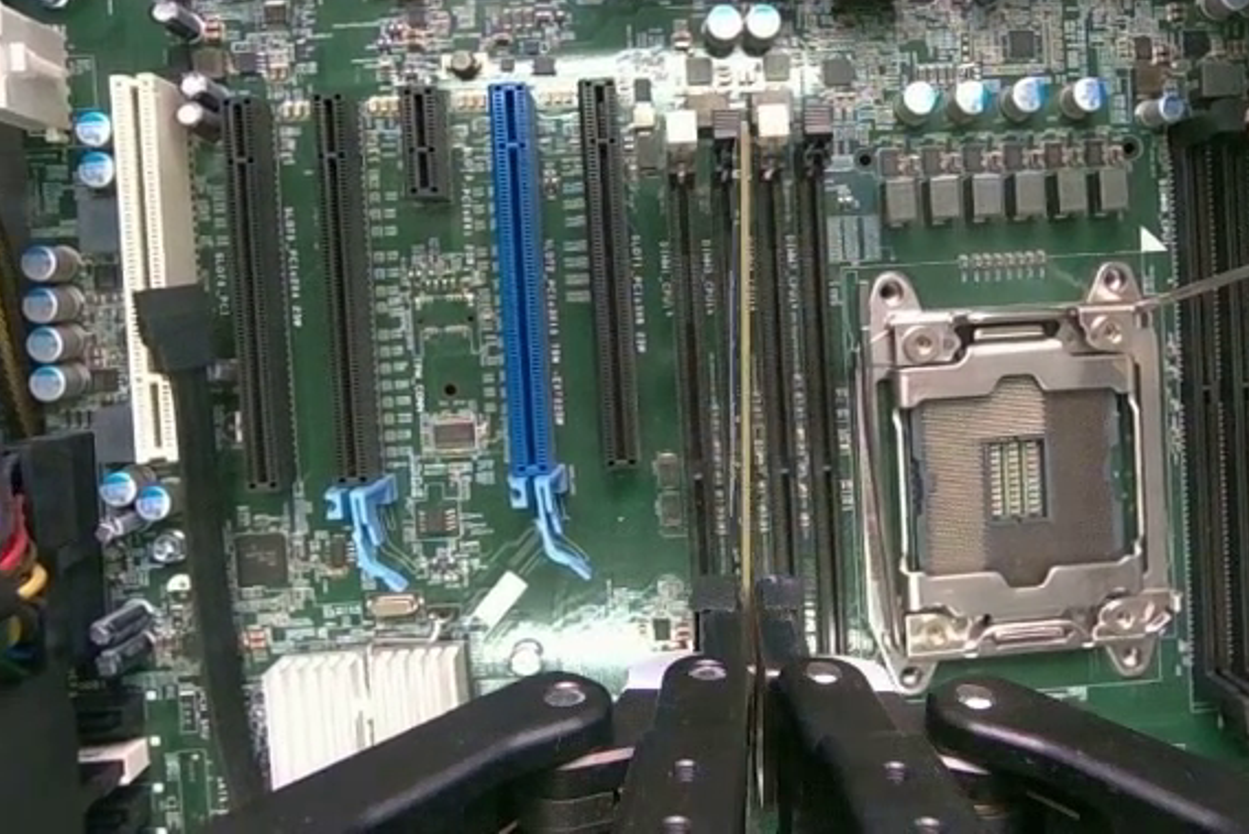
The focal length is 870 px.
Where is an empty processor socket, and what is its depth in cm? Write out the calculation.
Location: (1023, 472)
Opposite edges: (1001, 310), (1025, 650)
Span in the image = sqrt((1025 - 1001)**2 + (650 - 310)**2) = 341 px
True span ~ 8.3 cm
Distance = focal length * true span / span in the image = 870 * 8.3 / 341 = 21.2 cm
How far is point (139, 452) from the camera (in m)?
0.189
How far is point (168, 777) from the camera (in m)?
0.206
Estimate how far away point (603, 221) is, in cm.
20.1
